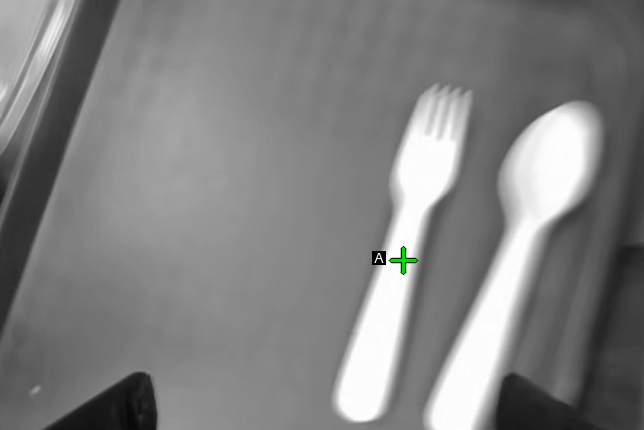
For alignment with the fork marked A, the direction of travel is right.
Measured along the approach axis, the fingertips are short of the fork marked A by 126 millimetres.
